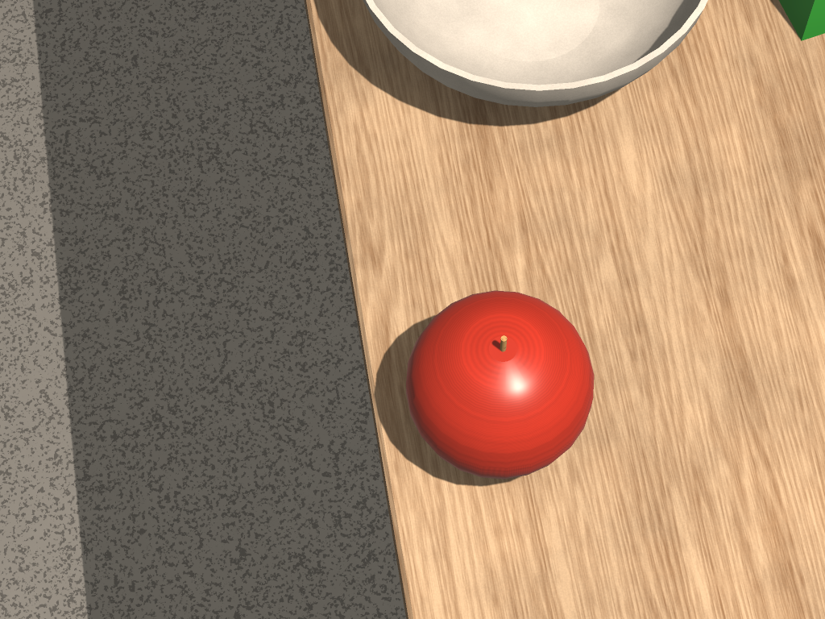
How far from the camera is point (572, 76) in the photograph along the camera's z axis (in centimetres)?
87.7

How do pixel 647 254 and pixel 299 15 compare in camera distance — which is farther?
pixel 299 15

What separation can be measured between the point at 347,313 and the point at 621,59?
3.291ft

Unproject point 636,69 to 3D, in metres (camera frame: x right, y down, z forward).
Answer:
(0.100, -0.107, 0.818)

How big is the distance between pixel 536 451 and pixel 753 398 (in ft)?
0.391

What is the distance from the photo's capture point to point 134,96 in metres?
1.968

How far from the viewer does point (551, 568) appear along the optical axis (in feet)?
2.560

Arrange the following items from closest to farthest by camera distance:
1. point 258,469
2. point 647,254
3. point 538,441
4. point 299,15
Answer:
point 538,441 < point 647,254 < point 258,469 < point 299,15

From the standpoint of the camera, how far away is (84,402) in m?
1.815

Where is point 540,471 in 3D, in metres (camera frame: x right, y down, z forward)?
(0.056, 0.071, 0.799)

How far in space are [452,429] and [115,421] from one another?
1.103 metres

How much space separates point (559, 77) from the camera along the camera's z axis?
2.881 feet

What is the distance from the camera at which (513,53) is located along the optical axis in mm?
887

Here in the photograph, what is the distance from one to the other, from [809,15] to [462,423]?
0.283 m

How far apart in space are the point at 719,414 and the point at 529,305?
0.111m

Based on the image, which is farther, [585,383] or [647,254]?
[647,254]

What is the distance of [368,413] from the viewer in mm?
1808

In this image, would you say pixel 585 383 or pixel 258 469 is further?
pixel 258 469

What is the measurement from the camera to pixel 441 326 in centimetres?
76.0

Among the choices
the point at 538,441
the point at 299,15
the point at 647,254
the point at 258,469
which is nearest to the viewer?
the point at 538,441

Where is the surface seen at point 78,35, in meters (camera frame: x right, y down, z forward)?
(-0.364, -0.298, 2.001)

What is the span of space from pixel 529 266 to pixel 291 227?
3.520 ft

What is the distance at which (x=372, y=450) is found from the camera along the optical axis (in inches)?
70.54
